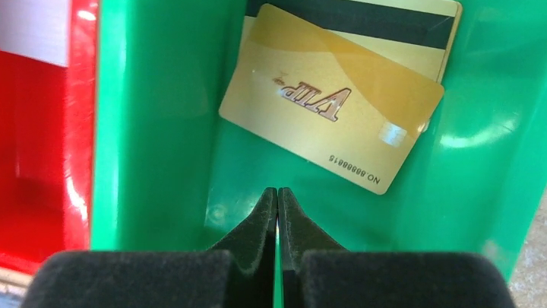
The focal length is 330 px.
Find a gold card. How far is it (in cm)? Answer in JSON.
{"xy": [325, 97], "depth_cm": 14.6}
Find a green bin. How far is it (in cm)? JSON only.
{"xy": [186, 169], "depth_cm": 14.2}
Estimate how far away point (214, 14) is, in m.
0.130
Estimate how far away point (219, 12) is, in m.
0.133
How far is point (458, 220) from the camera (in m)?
0.113
